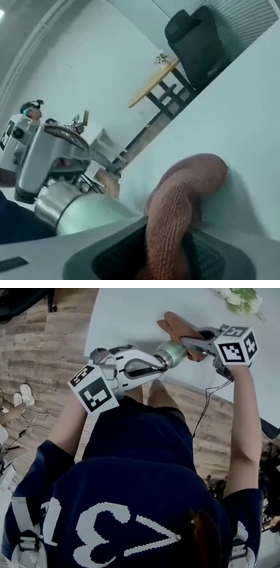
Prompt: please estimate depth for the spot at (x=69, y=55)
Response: About 7.9 ft.

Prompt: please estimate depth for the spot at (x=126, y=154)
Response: About 9.5 ft.

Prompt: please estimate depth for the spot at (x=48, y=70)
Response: About 8.2 ft.

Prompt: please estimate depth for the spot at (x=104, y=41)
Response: About 7.6 ft.

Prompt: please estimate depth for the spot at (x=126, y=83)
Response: About 8.3 ft.

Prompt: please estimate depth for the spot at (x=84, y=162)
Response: About 0.6 ft.

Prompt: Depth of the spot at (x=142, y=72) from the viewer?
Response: About 8.1 ft.

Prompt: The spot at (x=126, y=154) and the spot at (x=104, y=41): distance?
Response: About 7.0 ft.

